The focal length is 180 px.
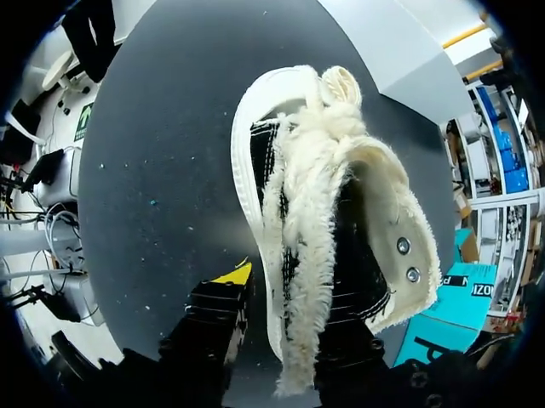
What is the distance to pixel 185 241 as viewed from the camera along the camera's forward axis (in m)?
0.117

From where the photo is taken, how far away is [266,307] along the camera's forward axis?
0.424ft

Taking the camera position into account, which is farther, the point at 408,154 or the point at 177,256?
the point at 408,154

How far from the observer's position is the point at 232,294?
7.9 centimetres

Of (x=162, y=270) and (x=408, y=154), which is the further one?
(x=408, y=154)

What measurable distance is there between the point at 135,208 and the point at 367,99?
11.34 inches

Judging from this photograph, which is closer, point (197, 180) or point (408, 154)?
point (197, 180)

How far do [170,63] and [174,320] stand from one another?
0.239 meters

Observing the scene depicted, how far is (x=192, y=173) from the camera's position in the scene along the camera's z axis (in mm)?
123

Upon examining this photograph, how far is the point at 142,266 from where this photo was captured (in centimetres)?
10.4

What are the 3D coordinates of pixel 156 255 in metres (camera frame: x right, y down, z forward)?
(-0.087, 0.040, 0.109)

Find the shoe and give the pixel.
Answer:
(314, 195)

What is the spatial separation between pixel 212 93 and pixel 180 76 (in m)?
0.042

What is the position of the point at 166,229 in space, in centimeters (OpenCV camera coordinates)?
(-7.8, 2.0, 11.3)

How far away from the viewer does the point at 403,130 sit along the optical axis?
215 mm

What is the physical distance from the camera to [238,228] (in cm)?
13.0

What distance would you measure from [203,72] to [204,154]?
0.089 m

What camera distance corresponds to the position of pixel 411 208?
0.204 ft
